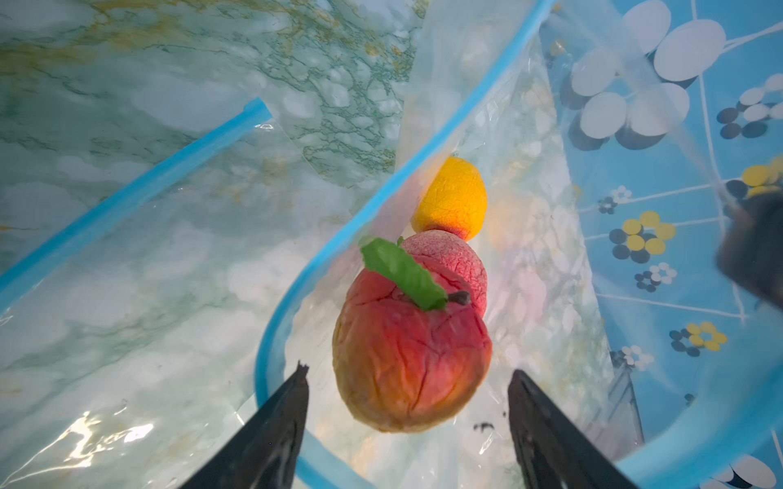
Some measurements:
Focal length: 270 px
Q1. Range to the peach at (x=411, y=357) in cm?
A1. 9.8

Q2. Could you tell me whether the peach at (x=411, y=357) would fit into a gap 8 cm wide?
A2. yes

